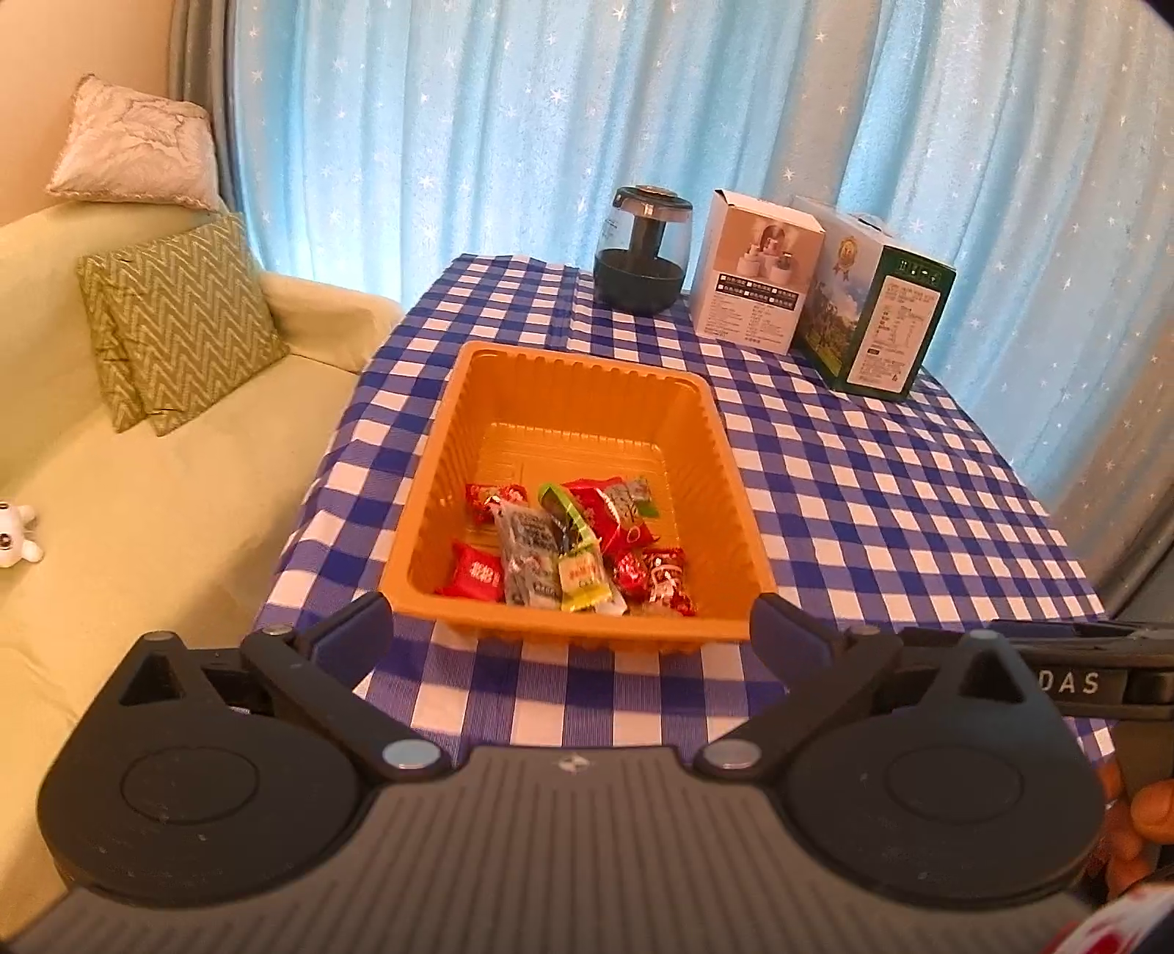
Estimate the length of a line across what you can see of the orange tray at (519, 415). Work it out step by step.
Real span ≈ 21.6 cm
Edges: (413, 481), (755, 525)
Span in the image = √((755 - 413)² + (525 - 481)²) = 345 px
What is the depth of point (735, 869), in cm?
4.1
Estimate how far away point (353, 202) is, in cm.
108.1
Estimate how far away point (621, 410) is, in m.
0.478
